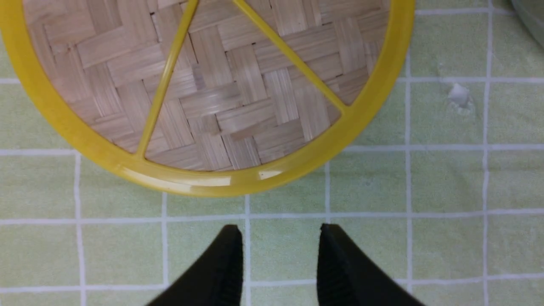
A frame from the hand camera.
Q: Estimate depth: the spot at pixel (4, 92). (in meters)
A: 0.208
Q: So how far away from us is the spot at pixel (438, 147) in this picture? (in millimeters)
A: 222
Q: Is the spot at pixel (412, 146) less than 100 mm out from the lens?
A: no
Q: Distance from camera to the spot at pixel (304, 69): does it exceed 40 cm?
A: no
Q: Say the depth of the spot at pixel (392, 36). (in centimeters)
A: 20.2
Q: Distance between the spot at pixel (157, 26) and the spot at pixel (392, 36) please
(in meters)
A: 0.119
